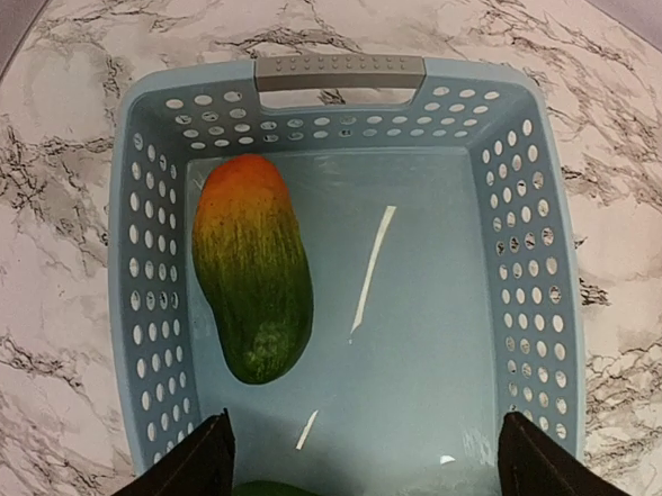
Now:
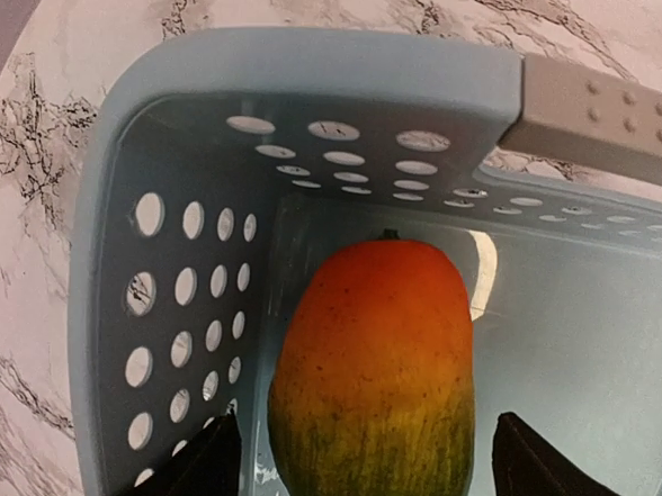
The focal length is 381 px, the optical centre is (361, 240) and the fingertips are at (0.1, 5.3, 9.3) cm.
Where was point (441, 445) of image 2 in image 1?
[274, 229]
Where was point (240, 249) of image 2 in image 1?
[170, 180]
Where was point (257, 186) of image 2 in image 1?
[175, 149]
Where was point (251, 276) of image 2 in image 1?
[176, 198]
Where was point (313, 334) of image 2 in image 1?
[207, 193]
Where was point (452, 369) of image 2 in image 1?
[270, 192]
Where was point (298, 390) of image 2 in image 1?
[204, 219]
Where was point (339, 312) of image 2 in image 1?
[217, 181]
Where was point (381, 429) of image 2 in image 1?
[242, 222]
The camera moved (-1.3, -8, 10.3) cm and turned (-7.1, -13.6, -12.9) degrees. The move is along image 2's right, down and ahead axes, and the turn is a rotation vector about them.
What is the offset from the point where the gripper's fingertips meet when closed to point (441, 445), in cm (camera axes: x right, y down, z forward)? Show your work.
In image 1: (274, 229)
Lens distortion: too large to triangulate
Depth by eye ≈ 7.9 cm
Right of the camera ≈ 1.9 cm
Down from the camera ≈ 4.8 cm
From the fingertips = (right, down, depth) − fingertips = (1.9, 4.8, 7.9) − (0.1, 5.3, 9.3) = (1.8, -0.5, -1.4) cm
If I closed now, would that point be between the fingertips? yes
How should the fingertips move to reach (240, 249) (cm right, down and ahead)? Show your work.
In image 1: (170, 180)
Lens distortion: too large to triangulate
Depth by eye ≈ 10.4 cm
Right of the camera = (x − centre x) × depth / focal length = (240 − 361) × 10.4 / 381 = -3.3 cm
Down from the camera = (y − centre y) × depth / focal length = (249 − 240) × 10.4 / 381 = 0.2 cm
From the fingertips = (right, down, depth) − fingertips = (-3.3, 0.2, 10.4) − (0.1, 5.3, 9.3) = (-3.4, -5.1, 1.1) cm
If I closed now, would that point be between the fingertips? no
